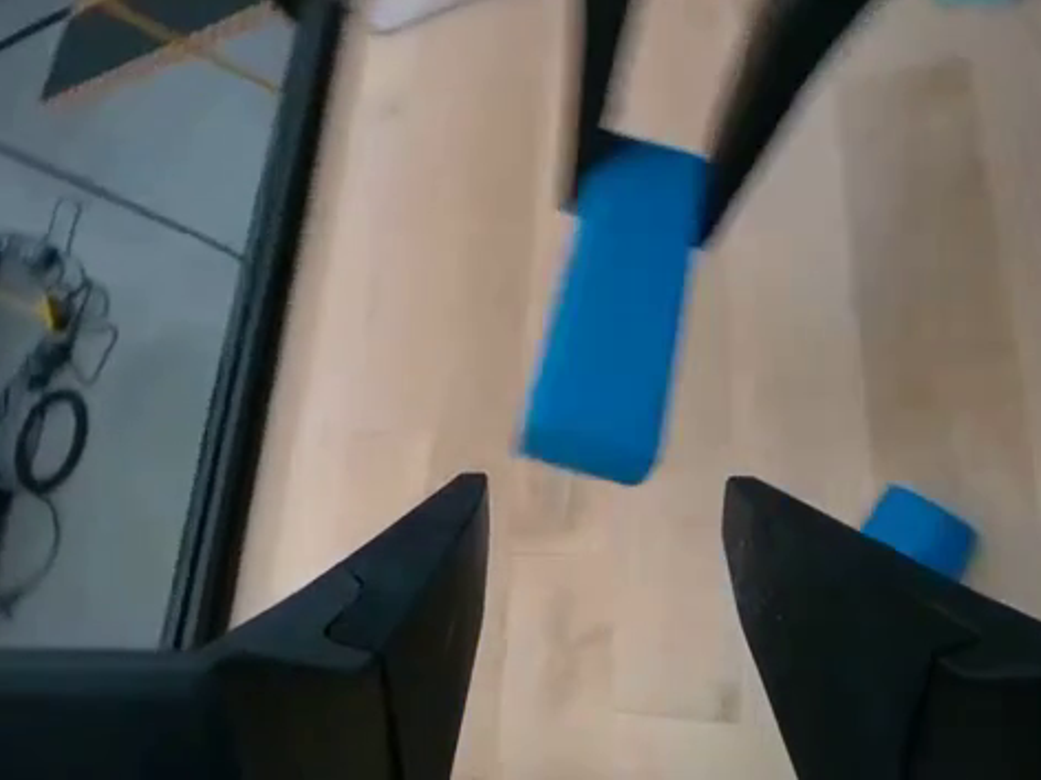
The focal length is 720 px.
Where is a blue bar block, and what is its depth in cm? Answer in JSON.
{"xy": [594, 424], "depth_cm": 12.1}
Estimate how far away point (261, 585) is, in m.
0.356
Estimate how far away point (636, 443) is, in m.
0.121
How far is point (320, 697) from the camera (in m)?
0.046
